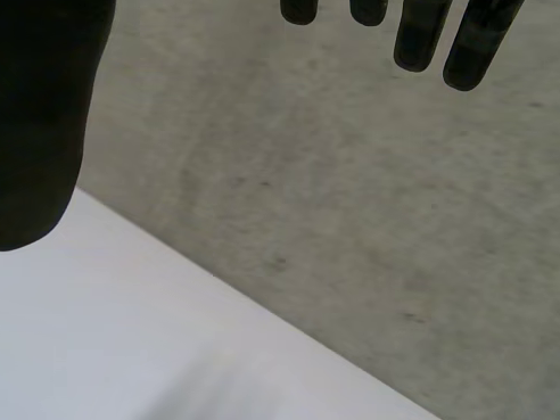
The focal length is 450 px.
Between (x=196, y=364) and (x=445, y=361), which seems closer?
(x=196, y=364)

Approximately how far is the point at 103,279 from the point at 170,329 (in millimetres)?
106

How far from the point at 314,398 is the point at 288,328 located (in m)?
0.12

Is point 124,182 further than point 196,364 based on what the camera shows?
Yes

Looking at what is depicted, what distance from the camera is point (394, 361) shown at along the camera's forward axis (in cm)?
66.7

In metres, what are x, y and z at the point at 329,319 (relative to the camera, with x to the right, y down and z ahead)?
(0.074, 0.161, 0.677)

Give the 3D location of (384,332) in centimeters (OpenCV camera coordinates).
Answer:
(15.2, 17.8, 66.3)

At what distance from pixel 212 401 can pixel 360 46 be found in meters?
0.48

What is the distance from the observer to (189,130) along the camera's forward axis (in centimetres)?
67.7

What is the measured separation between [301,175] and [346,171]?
0.216ft

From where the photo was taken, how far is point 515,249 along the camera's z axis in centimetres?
60.7

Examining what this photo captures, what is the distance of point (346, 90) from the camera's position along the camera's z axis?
61.9 centimetres

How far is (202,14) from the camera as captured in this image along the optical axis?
64.4cm

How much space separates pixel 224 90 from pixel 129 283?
302 millimetres

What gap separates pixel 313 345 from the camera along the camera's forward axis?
668 mm

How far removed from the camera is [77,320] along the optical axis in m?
0.48

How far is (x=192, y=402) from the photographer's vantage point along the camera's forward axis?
1.558 ft

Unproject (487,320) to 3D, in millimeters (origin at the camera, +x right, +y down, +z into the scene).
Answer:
(289, 153, 629)

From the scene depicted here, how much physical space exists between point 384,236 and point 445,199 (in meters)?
0.10

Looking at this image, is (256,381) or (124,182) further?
(124,182)

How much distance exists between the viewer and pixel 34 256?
53.6cm
